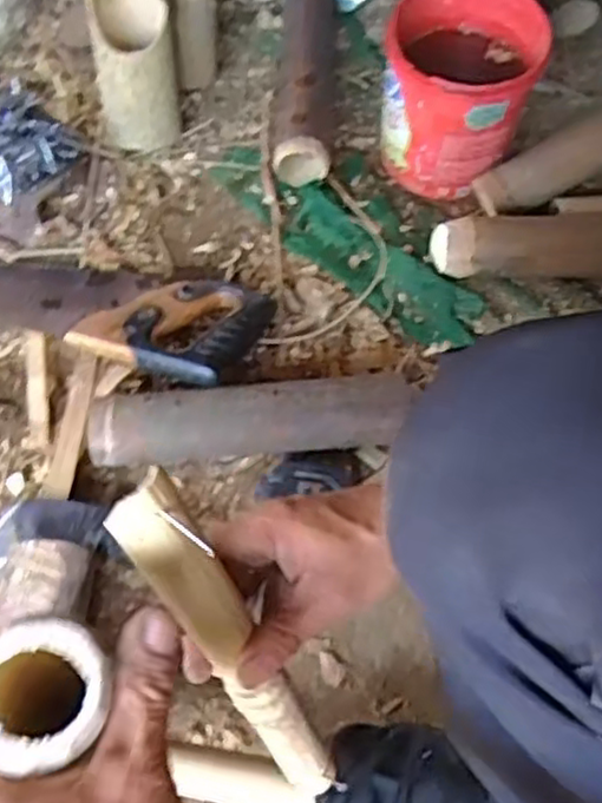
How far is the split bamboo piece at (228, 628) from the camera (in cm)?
41.7
